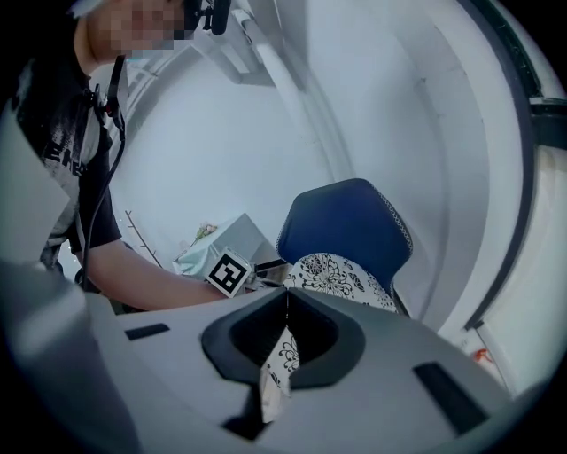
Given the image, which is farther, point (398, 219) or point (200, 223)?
point (200, 223)

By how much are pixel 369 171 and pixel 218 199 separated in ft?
4.500

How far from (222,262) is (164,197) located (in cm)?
198.1

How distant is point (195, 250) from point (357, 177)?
1.394 m

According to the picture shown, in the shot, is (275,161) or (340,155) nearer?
(340,155)

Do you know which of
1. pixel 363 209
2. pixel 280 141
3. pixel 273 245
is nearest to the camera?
pixel 363 209

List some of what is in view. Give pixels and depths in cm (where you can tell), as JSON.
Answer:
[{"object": "chair", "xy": [350, 223], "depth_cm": 36.6}, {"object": "cushion", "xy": [341, 277]}]

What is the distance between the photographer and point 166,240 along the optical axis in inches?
68.46

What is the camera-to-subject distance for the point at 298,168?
114.0 centimetres

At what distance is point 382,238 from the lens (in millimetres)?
307

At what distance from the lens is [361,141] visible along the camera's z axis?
1.641 feet

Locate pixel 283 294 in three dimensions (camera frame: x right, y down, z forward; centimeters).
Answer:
(0.0, 5.4, 9.9)

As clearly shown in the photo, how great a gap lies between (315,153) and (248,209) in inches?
36.55

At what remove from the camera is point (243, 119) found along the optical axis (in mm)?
1011

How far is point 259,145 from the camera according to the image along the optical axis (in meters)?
1.097

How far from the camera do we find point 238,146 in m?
1.118

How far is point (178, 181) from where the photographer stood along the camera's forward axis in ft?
4.365

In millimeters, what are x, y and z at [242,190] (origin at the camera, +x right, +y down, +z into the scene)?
(-408, -356, 1282)
